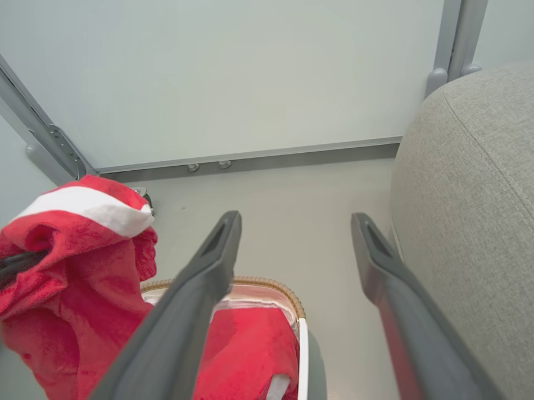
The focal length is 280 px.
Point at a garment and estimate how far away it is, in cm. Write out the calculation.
Location: (72, 309)
Opposite edges: (17, 352), (132, 190)
Apparent size = √((132 - 17)² + (352 - 190)²) = 199 px
Real size ≈ 13.8 cm
Depth = focal length × real size / apparent size = 280 × 13.8 / 199 = 19.4 cm
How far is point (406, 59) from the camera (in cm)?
56.7
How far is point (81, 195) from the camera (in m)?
0.198
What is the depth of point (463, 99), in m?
0.303
